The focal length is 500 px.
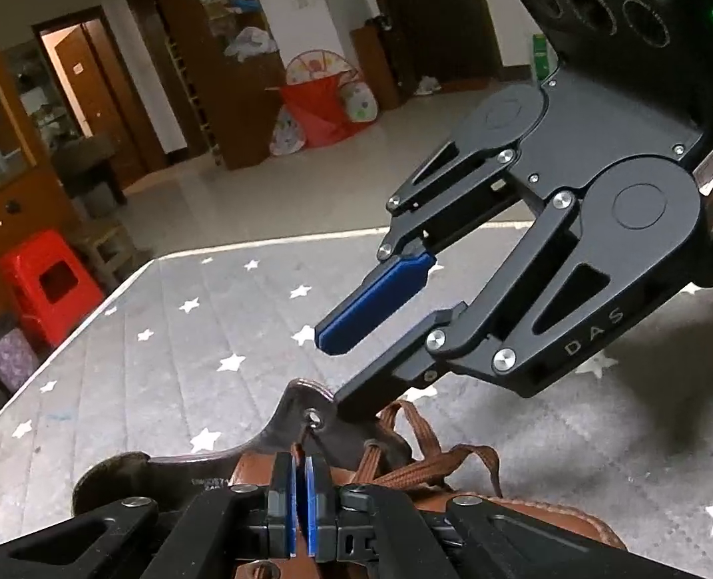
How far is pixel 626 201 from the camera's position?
5.39 inches

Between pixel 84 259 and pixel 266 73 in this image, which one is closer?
pixel 84 259

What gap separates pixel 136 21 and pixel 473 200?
483.7cm

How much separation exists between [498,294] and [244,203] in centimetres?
299.4

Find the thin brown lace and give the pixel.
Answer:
(297, 450)

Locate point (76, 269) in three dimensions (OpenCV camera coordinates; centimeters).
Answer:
(-126.7, -12.0, 201.5)

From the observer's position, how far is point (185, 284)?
1.866 ft

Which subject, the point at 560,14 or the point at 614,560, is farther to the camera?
the point at 560,14

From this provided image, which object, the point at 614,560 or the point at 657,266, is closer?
the point at 614,560

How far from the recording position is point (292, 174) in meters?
3.266

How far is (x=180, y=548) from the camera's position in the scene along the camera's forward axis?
72 mm

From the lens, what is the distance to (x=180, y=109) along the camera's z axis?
4.238m

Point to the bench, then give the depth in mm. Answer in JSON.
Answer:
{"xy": [535, 461], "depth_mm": 249}

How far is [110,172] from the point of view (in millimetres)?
3948

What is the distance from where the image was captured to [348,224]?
2302 millimetres

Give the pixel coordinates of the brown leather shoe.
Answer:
(522, 511)

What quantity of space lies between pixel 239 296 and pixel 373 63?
393.0 cm

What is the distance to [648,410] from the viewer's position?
253 millimetres

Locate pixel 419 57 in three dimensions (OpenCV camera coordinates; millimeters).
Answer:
(618, -2149, 4238)

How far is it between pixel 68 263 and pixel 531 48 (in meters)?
4.040
